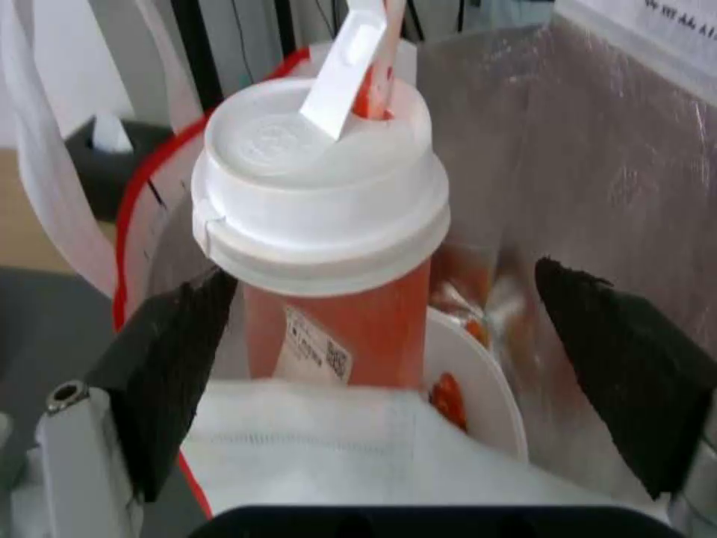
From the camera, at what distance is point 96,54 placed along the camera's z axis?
683 mm

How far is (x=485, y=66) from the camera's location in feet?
1.036

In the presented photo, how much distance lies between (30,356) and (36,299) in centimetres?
9.9

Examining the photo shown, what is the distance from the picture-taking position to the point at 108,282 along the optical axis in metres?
0.195

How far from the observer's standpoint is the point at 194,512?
38.8 centimetres

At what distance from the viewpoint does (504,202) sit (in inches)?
15.49

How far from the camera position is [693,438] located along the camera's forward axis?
7.3 centimetres

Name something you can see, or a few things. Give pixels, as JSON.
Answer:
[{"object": "white bowl", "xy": [479, 373]}, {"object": "red cup", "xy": [336, 305]}]

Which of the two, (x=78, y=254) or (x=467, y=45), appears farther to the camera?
(x=467, y=45)

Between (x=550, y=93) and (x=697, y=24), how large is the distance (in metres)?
0.118

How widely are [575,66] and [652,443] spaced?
0.876ft

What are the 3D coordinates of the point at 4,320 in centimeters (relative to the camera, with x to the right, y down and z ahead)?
(-55.7, 6.1, 56.3)

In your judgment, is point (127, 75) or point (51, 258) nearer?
point (51, 258)

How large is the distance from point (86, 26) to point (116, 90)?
3.57 inches

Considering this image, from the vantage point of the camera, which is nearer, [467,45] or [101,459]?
[101,459]

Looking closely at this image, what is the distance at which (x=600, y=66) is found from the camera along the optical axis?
0.259 metres

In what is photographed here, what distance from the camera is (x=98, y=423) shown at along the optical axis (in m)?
0.065

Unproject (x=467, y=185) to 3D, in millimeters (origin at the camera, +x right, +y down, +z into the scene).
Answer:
(114, -67, 387)
